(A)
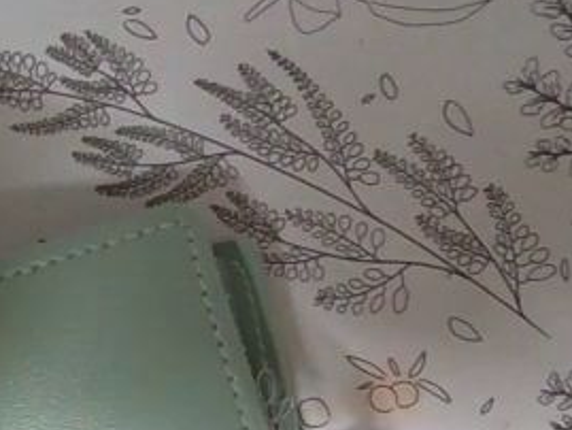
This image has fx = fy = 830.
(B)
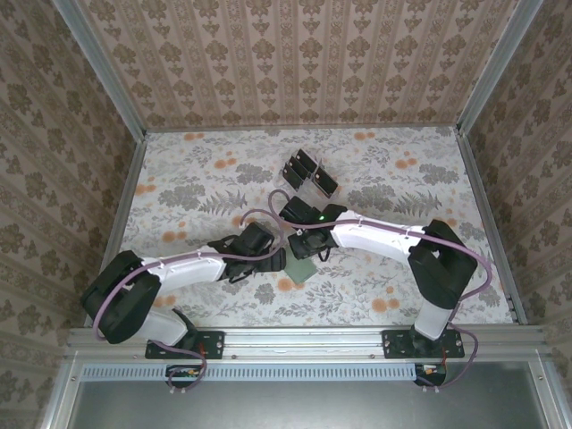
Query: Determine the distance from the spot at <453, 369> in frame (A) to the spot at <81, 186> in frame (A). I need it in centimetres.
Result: The distance is about 7.4 centimeters.
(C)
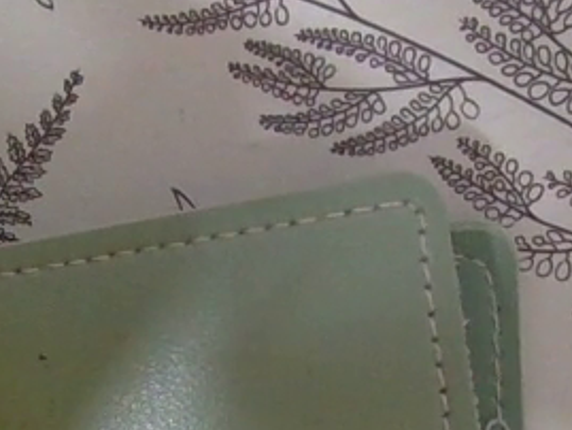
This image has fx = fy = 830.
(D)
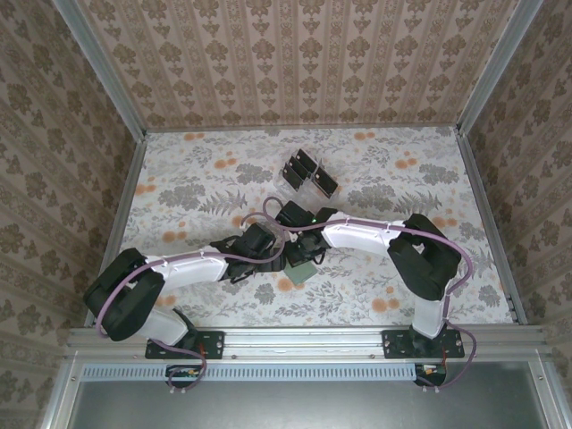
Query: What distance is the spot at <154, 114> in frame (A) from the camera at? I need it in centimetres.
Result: It's 14.9 centimeters away.
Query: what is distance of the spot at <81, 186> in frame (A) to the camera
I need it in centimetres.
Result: Estimated at 15.0 centimeters.
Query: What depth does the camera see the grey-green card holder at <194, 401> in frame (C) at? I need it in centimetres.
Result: Around 9.5 centimeters.
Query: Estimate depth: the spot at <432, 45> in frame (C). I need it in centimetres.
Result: Close to 9.9 centimeters.
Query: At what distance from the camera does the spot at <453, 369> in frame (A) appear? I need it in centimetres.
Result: About 14.8 centimeters.
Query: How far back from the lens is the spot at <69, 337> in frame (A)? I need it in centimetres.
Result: The camera is 13.1 centimeters from the spot at <69, 337> in frame (A).
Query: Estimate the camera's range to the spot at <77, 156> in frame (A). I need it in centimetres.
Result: Roughly 15.0 centimeters.
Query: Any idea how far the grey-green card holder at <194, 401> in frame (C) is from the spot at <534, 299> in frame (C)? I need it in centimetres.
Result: About 4.3 centimeters, straight-line.
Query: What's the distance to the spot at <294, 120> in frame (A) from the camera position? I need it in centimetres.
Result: It's roughly 14.8 centimeters from the lens.
